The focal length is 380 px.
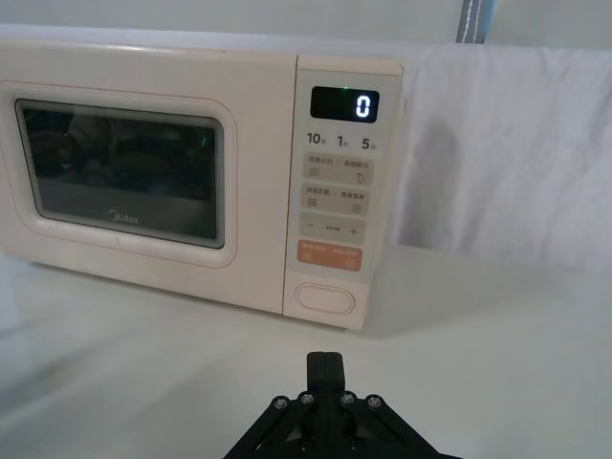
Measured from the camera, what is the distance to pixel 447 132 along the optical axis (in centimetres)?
61.0

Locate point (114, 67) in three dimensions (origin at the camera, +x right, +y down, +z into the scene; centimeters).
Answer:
(-16.6, -14.3, 32.5)

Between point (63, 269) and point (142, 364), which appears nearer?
point (142, 364)

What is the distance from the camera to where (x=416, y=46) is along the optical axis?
0.588 metres

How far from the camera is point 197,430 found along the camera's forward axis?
0.269m

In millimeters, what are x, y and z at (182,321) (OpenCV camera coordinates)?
(-125, 91, 381)

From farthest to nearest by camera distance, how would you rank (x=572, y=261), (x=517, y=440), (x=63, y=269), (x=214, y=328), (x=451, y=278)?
(x=572, y=261)
(x=451, y=278)
(x=63, y=269)
(x=214, y=328)
(x=517, y=440)

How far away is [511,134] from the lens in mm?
592

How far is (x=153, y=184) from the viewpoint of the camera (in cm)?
37.1

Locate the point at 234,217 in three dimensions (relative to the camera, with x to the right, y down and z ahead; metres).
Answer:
(-0.067, -0.014, 0.357)

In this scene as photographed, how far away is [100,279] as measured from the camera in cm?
43.8

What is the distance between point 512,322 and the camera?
426mm

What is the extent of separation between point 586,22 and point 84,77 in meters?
0.717

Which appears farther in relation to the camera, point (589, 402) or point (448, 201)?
point (448, 201)

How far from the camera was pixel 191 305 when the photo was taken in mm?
407

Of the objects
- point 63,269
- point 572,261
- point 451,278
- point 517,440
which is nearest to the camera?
point 517,440

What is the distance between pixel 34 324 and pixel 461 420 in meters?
0.394

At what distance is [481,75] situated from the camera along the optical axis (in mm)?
573

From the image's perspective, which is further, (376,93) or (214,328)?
(214,328)

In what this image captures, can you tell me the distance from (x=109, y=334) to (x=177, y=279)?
8.2 cm

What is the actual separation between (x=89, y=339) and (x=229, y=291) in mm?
135

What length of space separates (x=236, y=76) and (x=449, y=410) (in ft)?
1.060

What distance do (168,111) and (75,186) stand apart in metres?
0.148
